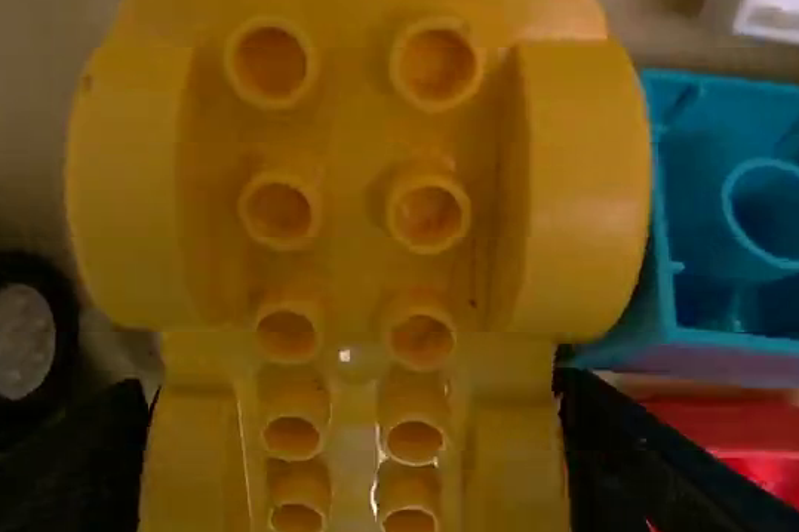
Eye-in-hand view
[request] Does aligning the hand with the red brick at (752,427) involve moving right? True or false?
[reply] true
